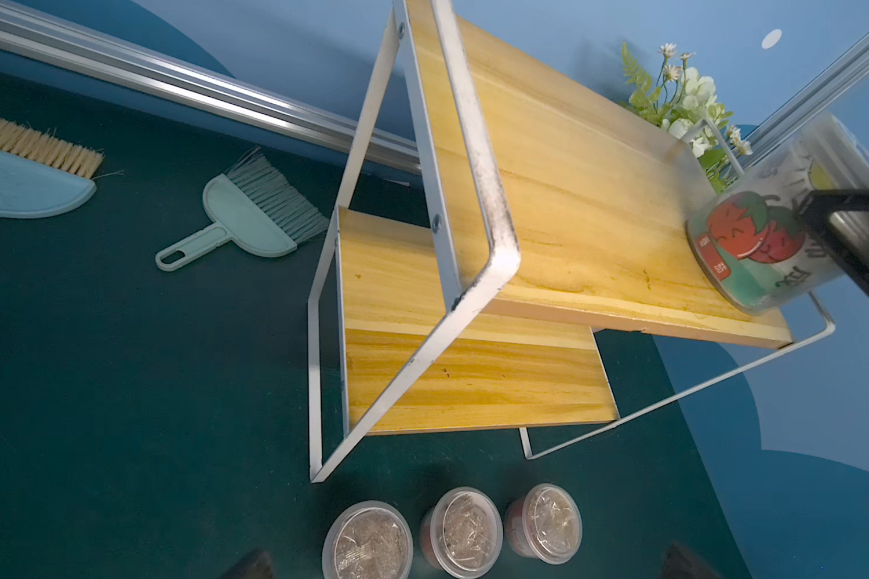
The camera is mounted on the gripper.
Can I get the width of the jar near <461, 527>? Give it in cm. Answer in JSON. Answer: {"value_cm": 7.8}
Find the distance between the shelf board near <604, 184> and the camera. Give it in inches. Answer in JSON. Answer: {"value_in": 9.3}
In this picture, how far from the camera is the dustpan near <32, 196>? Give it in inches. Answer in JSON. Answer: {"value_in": 14.6}
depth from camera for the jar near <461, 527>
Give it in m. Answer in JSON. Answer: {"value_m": 0.386}
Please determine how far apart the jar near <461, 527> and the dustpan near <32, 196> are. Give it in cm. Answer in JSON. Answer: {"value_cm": 51.0}
